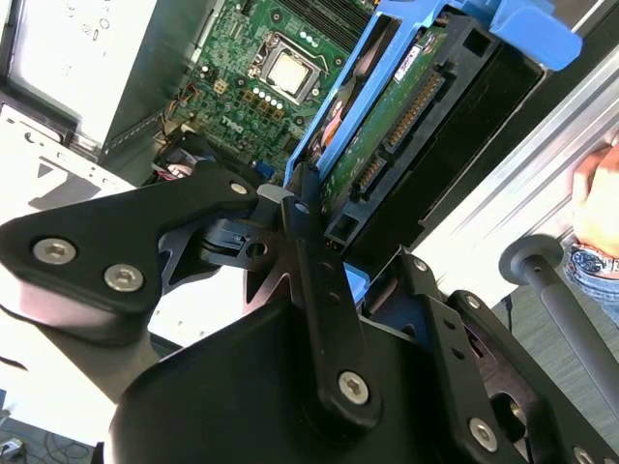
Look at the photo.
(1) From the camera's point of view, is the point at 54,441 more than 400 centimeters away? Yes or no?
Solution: No
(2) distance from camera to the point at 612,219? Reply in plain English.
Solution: As far as I can tell, the point at 612,219 is 42.7 centimeters from the camera.
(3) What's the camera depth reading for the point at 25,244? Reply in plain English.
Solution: The range from the camera to the point at 25,244 is 6.5 centimeters.
